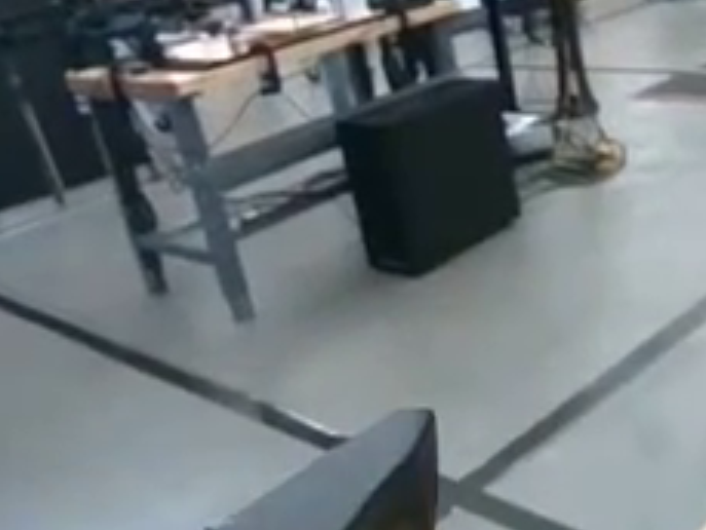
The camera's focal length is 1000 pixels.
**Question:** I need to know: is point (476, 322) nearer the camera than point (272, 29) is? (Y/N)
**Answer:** Y

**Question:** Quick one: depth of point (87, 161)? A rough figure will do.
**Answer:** approx. 5.0 metres

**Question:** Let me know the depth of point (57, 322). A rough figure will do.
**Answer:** approx. 3.9 metres

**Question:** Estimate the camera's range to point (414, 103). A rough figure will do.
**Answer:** approx. 3.5 metres

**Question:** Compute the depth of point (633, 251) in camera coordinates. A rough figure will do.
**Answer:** approx. 3.2 metres

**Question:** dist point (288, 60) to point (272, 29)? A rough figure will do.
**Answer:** approx. 0.3 metres

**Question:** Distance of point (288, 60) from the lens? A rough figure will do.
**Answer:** approx. 3.5 metres

